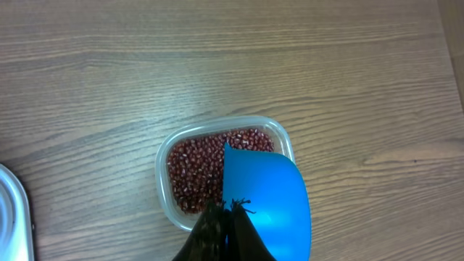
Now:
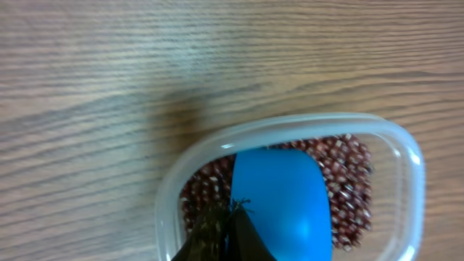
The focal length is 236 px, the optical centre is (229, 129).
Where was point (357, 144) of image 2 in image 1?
[262, 135]
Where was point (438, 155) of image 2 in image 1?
[333, 146]
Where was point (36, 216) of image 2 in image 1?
[87, 192]
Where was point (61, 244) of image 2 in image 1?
[100, 210]
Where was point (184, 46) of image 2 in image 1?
[167, 94]
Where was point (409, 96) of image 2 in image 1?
[304, 111]
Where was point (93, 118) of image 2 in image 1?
[120, 135]
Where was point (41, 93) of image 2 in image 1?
[94, 123]
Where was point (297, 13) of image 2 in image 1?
[227, 73]
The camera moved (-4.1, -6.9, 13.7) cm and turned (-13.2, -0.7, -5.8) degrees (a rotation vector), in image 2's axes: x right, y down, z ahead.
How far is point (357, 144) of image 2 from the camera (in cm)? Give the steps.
In image 1: (262, 135)
Lens distortion: small
Corrected for the turn = (262, 135) rotated by (13.2, 0.7, 5.8) degrees = (268, 84)
Shift in x = 268 - 357 = -89 px
Pixels from centre = 268 - 229 = 39 px
Depth = (focal length * move right - pixels from centre * move ahead) / shift = (236 * (-4.1) - 39 * 13.7) / (-89) = (-967.6 - 534.3) / (-89) = -1501.9 / (-89) = 16.9 cm
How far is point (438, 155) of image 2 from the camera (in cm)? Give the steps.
In image 1: (333, 146)
Lens distortion: small
Corrected for the turn = (333, 146) rotated by (13.2, 0.7, 5.8) degrees = (337, 102)
Shift in x = 337 - 438 = -101 px
Pixels from centre = 337 - 229 = 108 px
Depth = (focal length * move right - pixels from centre * move ahead) / shift = (236 * (-4.1) - 108 * 13.7) / (-101) = (-967.6 - 1479.6) / (-101) = -2447.2 / (-101) = 24.2 cm
